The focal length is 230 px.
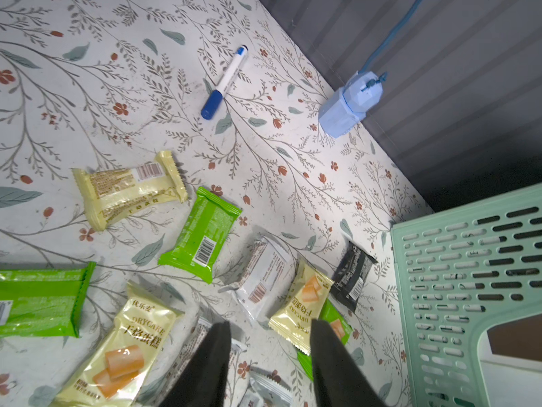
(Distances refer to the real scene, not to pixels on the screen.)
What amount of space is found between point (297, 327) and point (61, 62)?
355 millimetres

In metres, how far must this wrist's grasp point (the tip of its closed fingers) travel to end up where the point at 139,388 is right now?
0.144

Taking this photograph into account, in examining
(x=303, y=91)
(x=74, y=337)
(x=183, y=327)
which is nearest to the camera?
(x=74, y=337)

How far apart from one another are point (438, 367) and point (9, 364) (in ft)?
1.441

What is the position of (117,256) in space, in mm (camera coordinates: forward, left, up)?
(203, 139, -45)

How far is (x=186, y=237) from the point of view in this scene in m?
0.220

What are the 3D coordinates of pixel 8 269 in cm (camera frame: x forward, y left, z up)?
(15.9, 18.8, -4.4)

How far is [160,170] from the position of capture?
22.2 cm

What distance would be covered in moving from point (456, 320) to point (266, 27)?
1.702 feet

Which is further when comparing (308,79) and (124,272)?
(308,79)

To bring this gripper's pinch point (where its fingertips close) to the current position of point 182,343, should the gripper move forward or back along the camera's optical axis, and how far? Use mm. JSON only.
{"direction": "forward", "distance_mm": 111}

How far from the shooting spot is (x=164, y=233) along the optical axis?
22.8 cm

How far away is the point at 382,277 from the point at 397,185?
19.4 cm

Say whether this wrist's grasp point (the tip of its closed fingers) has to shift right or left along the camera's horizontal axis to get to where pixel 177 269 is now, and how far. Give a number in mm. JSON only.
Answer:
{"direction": "left", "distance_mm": 91}

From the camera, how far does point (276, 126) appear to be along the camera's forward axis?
1.150 ft

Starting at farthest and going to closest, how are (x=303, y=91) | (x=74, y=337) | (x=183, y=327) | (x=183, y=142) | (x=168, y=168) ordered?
1. (x=303, y=91)
2. (x=183, y=142)
3. (x=168, y=168)
4. (x=183, y=327)
5. (x=74, y=337)

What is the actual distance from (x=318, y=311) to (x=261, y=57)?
37.2 cm

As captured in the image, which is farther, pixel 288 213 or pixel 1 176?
pixel 288 213

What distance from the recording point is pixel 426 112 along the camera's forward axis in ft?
1.424

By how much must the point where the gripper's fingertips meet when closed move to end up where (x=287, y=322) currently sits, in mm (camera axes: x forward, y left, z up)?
(151, -19, -70)

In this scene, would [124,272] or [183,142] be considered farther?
[183,142]

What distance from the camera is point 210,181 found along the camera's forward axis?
270 mm

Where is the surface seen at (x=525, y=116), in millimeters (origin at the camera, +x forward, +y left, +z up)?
(366, -401, 129)

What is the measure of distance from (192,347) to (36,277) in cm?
12.8

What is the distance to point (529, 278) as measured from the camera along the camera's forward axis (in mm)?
250

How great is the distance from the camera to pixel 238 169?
294 millimetres

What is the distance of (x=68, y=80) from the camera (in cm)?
22.6
